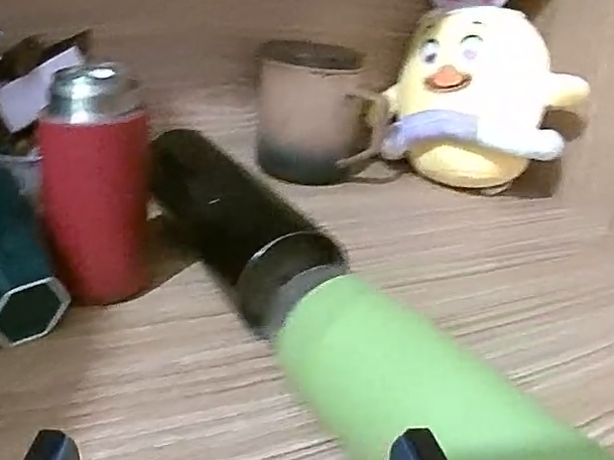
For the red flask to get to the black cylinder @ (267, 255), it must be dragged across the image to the right.
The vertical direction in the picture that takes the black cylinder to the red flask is up.
